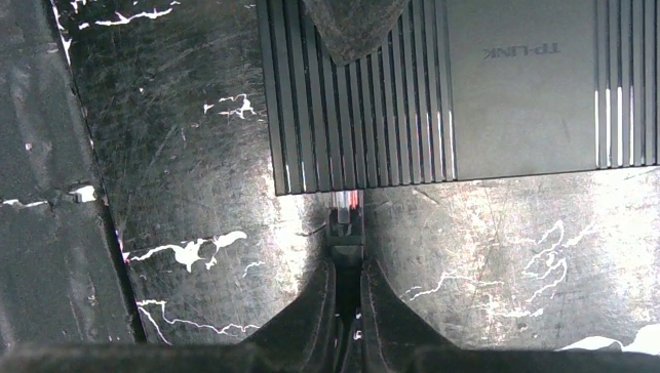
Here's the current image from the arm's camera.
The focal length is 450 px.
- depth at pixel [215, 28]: 15.1 cm
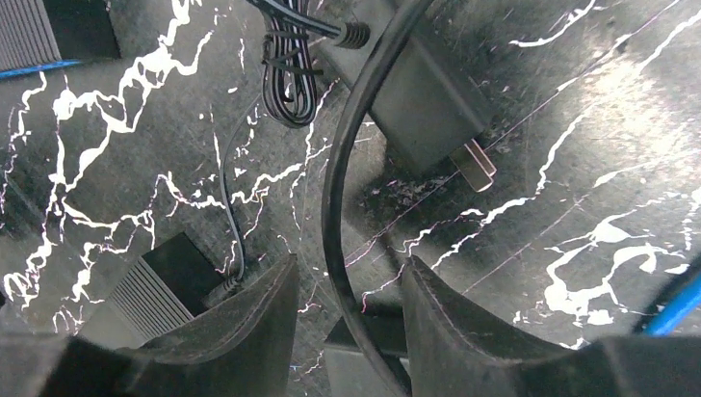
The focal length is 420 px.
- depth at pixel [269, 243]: 19.9 cm
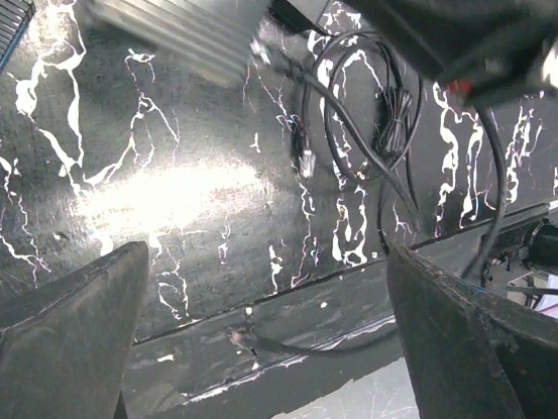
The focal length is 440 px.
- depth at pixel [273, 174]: 35.7 cm
